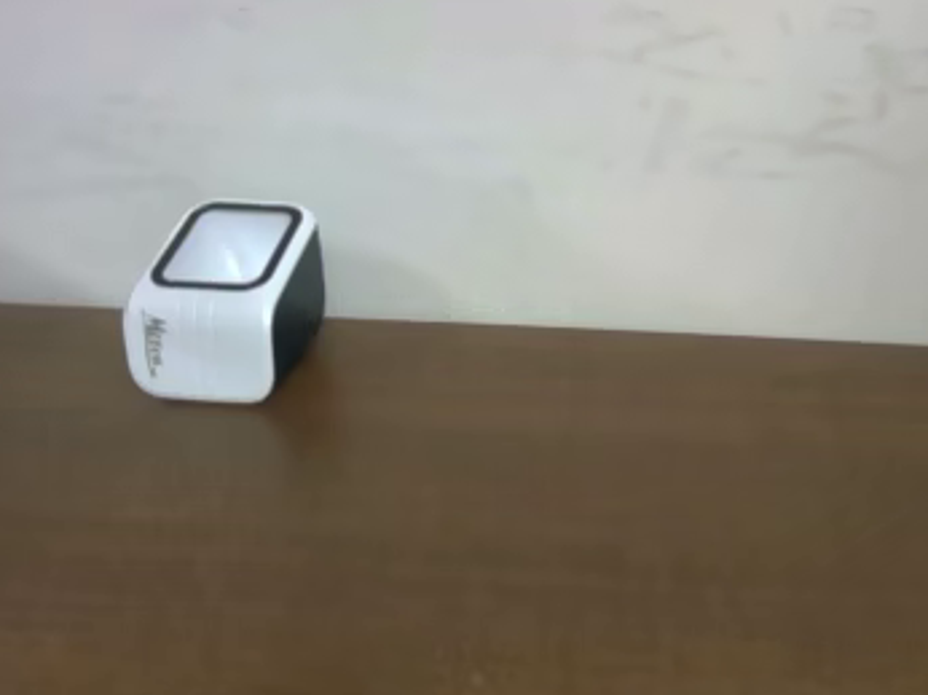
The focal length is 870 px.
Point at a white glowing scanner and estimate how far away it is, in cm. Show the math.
Location: (223, 307)
Opposite edges: (130, 301), (323, 301)
Span in the image = 323 - 130 = 193 px
True span ≈ 11.6 cm
Depth = focal length × true span / span in the image = 870 × 11.6 / 193 = 52.3 cm
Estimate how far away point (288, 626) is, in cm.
35.7
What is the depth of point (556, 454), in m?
0.479
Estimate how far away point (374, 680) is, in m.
0.332
